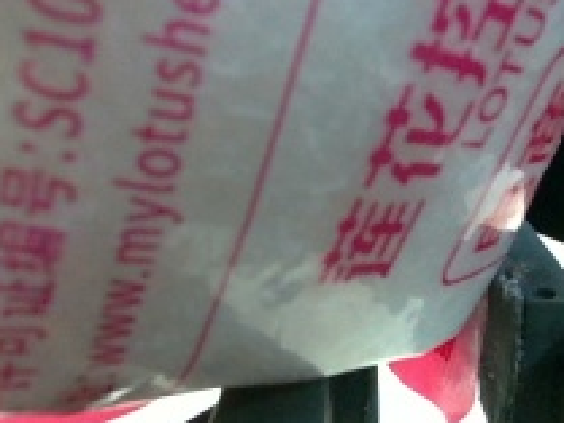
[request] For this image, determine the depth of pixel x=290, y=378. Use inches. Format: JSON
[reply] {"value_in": 2.7}
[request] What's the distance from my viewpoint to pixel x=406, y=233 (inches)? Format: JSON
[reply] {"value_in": 2.3}
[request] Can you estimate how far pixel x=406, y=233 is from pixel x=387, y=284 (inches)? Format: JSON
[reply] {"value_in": 0.3}
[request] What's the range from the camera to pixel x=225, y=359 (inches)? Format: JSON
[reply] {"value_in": 2.5}
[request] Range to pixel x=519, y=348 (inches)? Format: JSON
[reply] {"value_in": 2.9}
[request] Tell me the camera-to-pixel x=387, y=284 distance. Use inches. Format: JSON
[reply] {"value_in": 2.5}
